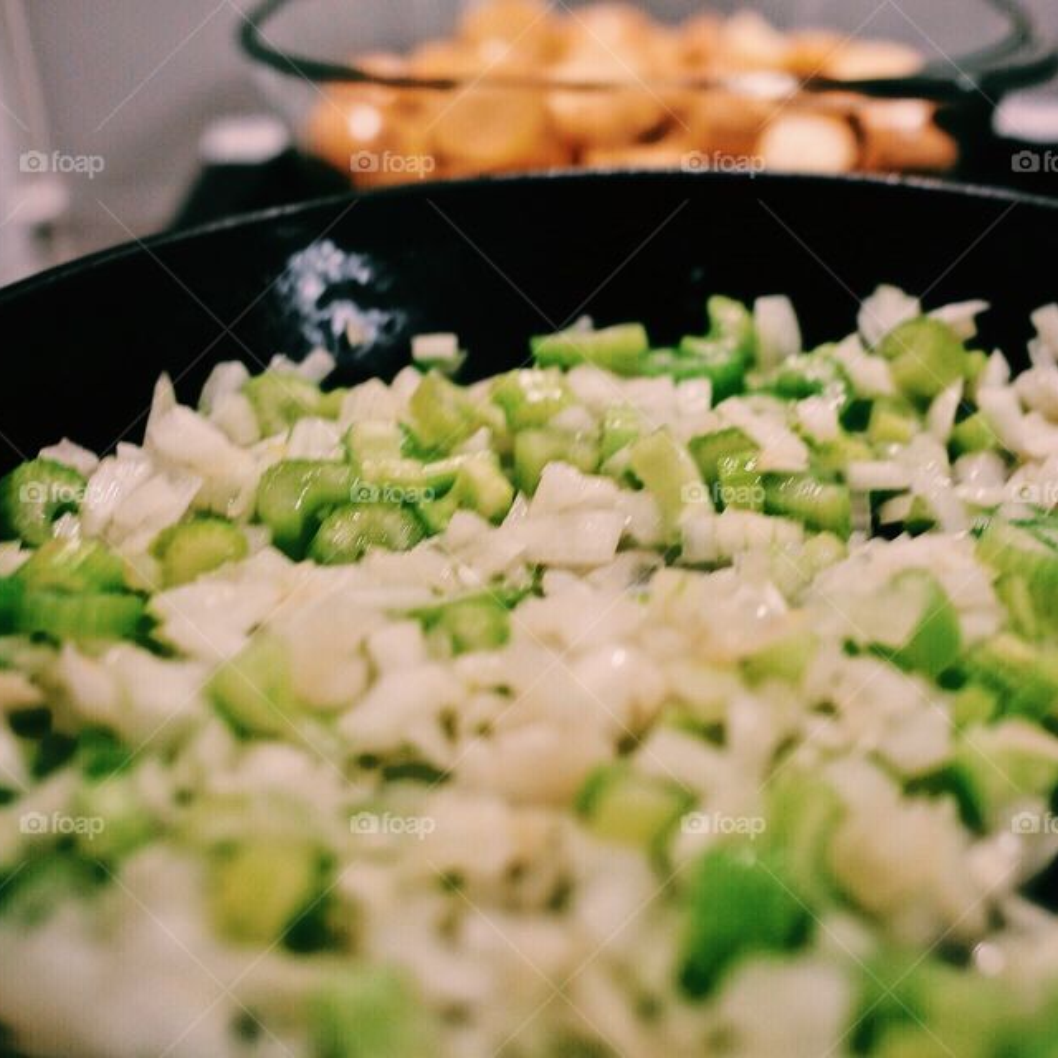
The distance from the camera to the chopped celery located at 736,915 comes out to 22.8 centimetres.
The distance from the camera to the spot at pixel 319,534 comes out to 29.6 centimetres.
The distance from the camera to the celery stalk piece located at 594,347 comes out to 33.5 centimetres.
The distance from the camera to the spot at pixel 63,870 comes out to 23.3 centimetres.
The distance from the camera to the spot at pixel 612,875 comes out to 23.7 centimetres.
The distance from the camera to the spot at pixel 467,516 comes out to 30.1 centimetres.
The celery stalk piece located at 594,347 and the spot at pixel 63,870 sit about 14.2 centimetres from each other.
